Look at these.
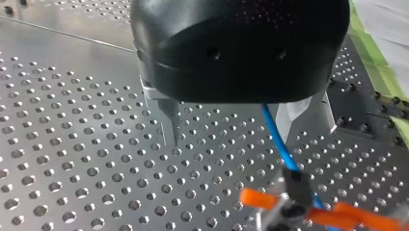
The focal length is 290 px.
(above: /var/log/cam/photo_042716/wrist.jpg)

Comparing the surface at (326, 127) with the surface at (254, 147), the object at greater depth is the surface at (326, 127).
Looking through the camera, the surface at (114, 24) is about 399 mm away.
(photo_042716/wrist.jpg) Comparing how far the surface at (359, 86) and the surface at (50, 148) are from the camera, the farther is the surface at (359, 86).
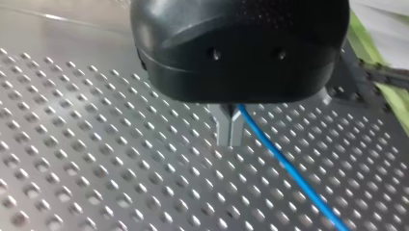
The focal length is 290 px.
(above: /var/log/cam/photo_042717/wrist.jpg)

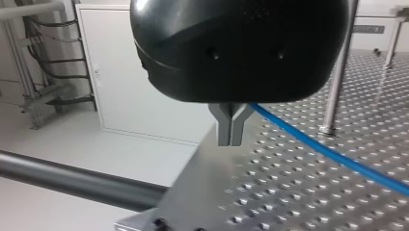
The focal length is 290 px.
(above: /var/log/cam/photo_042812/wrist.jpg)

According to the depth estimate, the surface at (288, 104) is 417 mm from the camera.
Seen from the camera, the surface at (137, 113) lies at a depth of 1620 mm.
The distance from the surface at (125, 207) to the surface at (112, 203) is 15 mm.
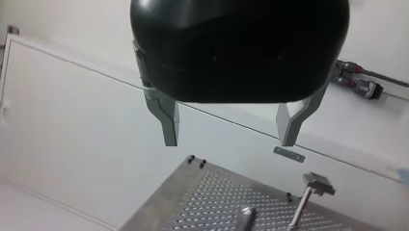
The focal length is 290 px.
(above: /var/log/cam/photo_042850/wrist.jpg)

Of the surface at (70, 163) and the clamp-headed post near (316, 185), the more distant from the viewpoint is the surface at (70, 163).
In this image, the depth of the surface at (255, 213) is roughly 215 mm.
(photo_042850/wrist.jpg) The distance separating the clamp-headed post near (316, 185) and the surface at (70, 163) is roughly 1189 mm.
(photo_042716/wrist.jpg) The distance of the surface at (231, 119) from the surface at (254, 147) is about 41 mm.
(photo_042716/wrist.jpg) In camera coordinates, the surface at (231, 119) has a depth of 314 mm.
